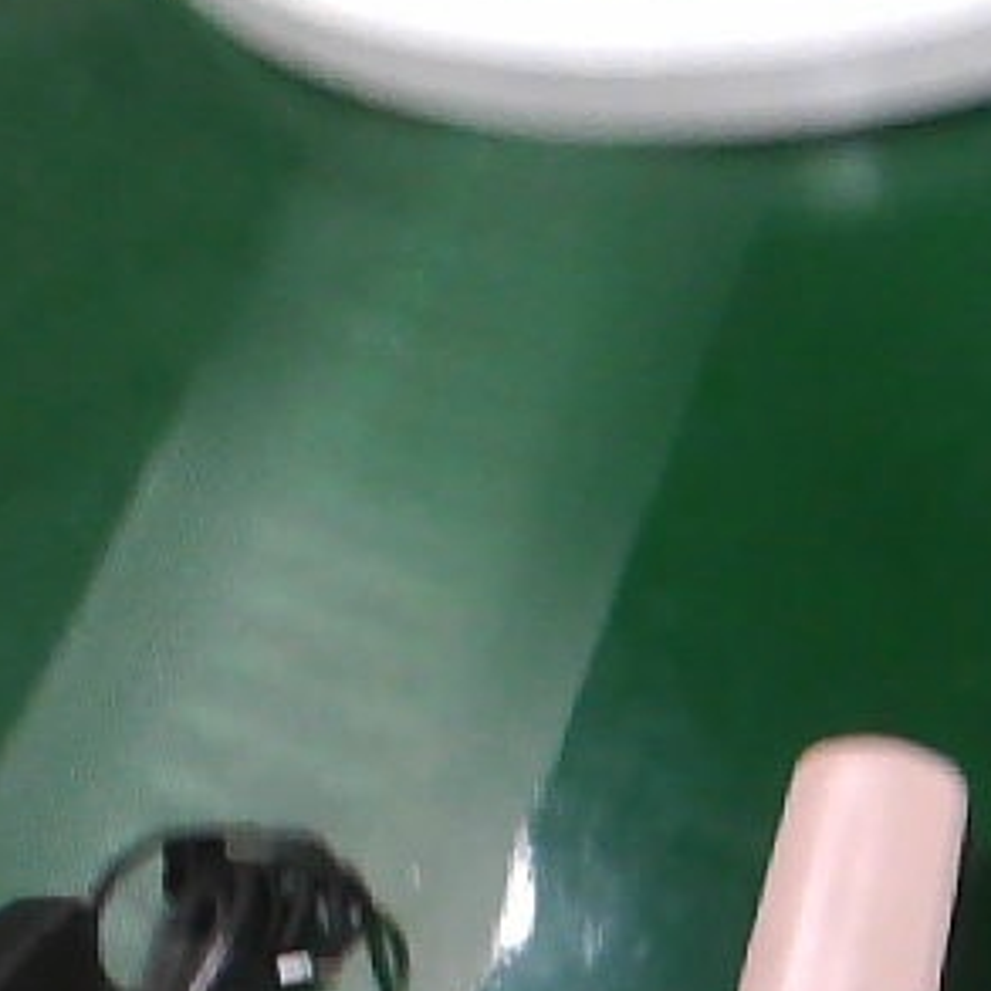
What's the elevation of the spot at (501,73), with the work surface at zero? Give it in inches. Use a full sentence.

Relative to the work surface, the height of the spot at (501,73) is 0.6 inches.

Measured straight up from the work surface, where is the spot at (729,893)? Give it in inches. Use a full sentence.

The spot at (729,893) is 0.0 inches above the work surface.

